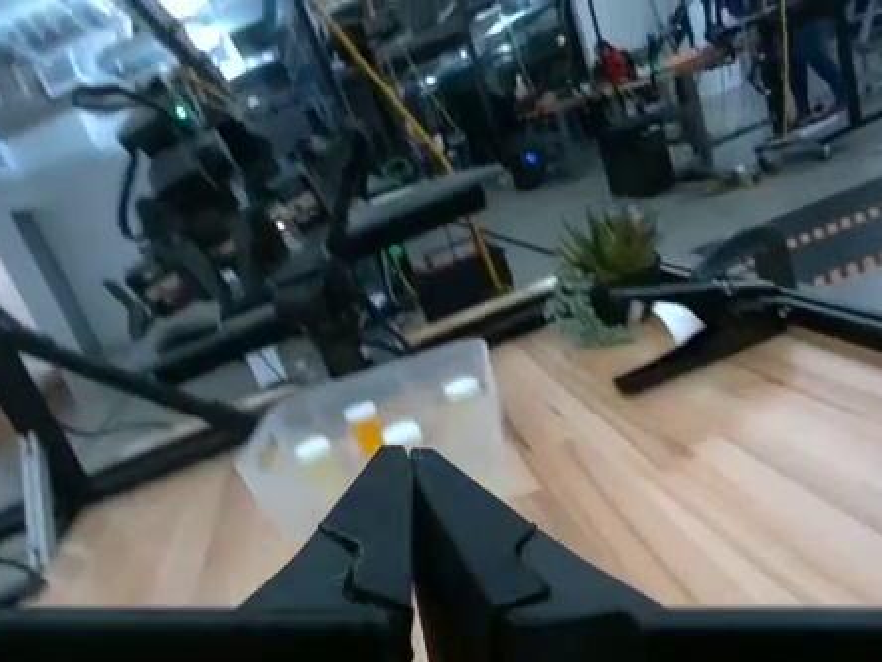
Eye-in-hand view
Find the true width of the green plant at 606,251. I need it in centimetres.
Best guess: 8.6 centimetres.
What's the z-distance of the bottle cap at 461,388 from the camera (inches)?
That's 19.3 inches.
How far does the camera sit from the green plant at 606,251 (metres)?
Roughly 0.622 metres from the viewpoint.
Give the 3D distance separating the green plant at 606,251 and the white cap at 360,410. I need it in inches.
It comes to 11.6 inches.
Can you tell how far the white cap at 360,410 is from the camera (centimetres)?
53.6 centimetres.
